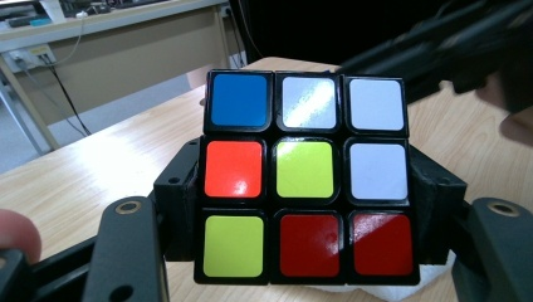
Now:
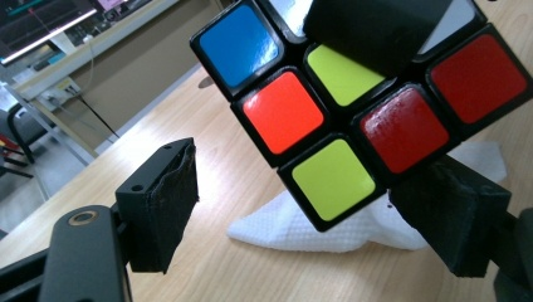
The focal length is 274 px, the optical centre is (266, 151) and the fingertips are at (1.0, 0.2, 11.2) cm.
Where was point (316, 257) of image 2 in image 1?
[306, 291]
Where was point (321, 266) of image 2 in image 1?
[299, 296]
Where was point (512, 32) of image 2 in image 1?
[475, 144]
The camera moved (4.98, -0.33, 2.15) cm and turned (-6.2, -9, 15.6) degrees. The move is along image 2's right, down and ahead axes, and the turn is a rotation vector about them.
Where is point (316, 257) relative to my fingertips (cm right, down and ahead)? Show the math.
Same point in image 1: (306, 291)
Lens distortion: small
With the camera's turn undone = (306, 291) rotated by (6.2, 9, -15.6) degrees = (381, 240)
Disparity in x = 381 − 316 = 65 px
Pixels from centre = 381 − 266 = 115 px
Depth = (focal length × move right − pixels from centre × move ahead) / disparity = (274 × 4.98 − 115 × 2.15) / 65 = (1364.52 − 247.25) / 65 = 1117.27 / 65 = 17.2 cm
Right of the camera = (x − centre x) × depth / focal length = (316 − 266) × 17.2 / 274 = 3.1 cm
Down from the camera = (y − centre y) × depth / focal length = (257 − 151) × 17.2 / 274 = 6.7 cm
From the fingertips = (right, down, depth) − fingertips = (3.1, 6.7, 17.2) − (1.0, 0.2, 11.2) = (2.1, 6.5, 6.0) cm
Would closing now pinch that exact spot? no
